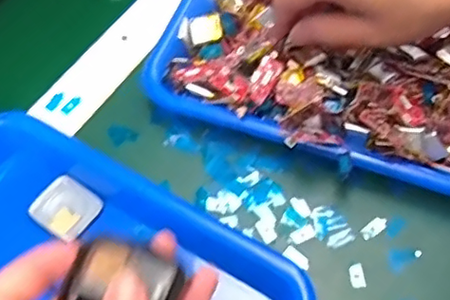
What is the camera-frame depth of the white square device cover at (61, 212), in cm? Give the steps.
Edge pixels: (86, 186), (46, 231)
Physical span across the line of sight ≈ 3.8 cm
Span in the image = √((86 − 46)² + (231 − 186)²) = 60 px
Focal length ≈ 580 px
Depth = focal length × physical span / span in the image = 580 × 3.8 / 60 = 36.7 cm
